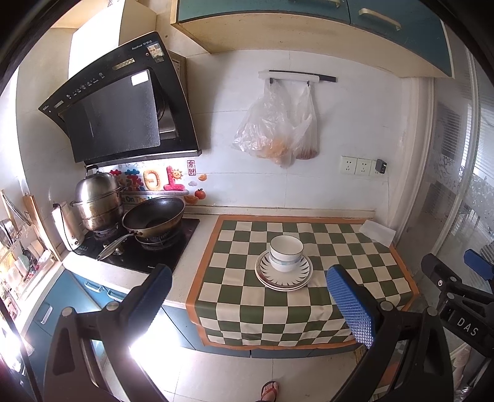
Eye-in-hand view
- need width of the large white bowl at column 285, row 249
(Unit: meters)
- roughly 0.108m
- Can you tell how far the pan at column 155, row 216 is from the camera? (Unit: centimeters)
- roughly 86.5cm
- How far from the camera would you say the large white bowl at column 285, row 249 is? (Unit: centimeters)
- roughly 61.4cm
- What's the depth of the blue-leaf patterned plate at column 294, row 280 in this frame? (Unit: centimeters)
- roughly 60.8cm
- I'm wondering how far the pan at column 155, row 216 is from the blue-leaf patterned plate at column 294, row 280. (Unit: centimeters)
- roughly 70.4cm
